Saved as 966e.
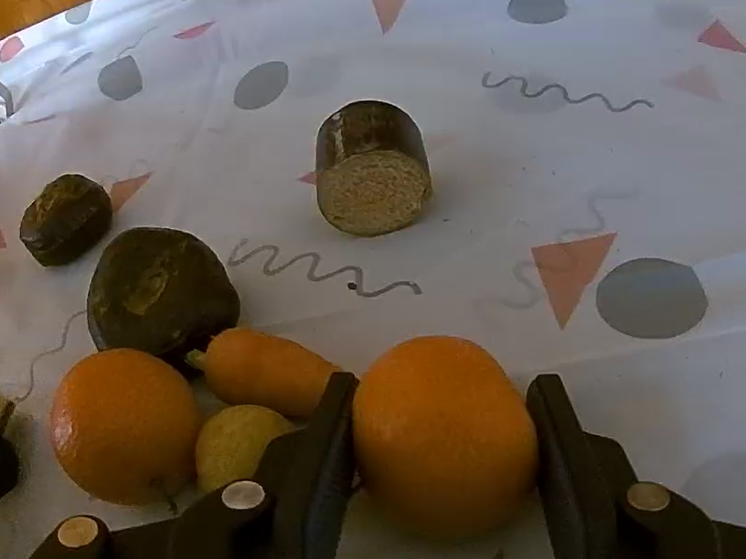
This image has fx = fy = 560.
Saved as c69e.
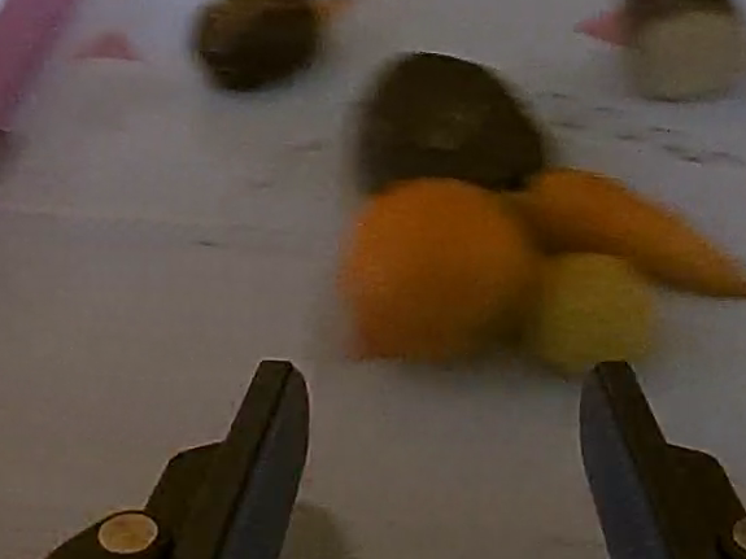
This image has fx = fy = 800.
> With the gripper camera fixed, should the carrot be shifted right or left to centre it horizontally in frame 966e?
right
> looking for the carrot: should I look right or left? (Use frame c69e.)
right
